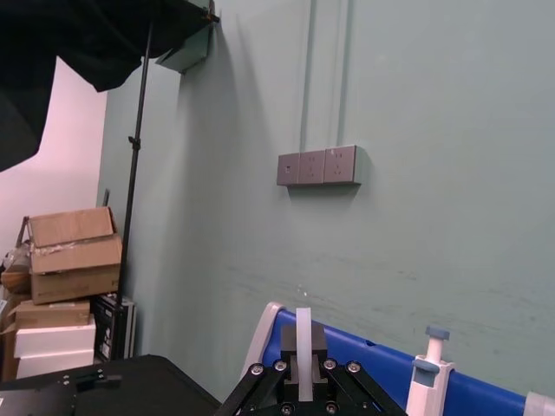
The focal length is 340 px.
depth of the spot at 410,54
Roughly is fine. 29 inches
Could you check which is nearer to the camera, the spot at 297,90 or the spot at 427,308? the spot at 427,308
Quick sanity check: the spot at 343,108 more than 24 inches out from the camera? yes
